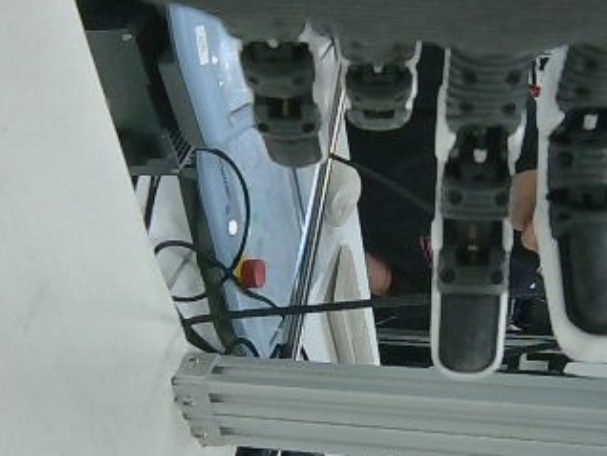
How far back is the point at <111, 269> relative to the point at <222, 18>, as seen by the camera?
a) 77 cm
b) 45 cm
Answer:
b)
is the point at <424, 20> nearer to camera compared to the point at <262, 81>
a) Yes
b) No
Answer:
a)
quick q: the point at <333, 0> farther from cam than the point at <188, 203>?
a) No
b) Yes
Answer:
a)
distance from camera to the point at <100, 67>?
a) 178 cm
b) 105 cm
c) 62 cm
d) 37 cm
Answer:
c)
